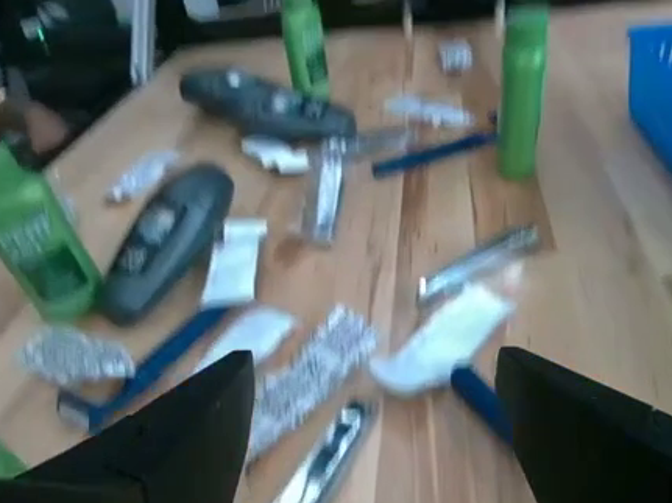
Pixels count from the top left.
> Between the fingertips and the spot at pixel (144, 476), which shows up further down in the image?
the spot at pixel (144, 476)
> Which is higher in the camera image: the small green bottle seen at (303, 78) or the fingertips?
the small green bottle seen at (303, 78)
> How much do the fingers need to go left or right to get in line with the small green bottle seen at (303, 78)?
left by 4.0 centimeters
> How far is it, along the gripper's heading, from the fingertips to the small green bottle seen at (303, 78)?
around 38.6 centimeters
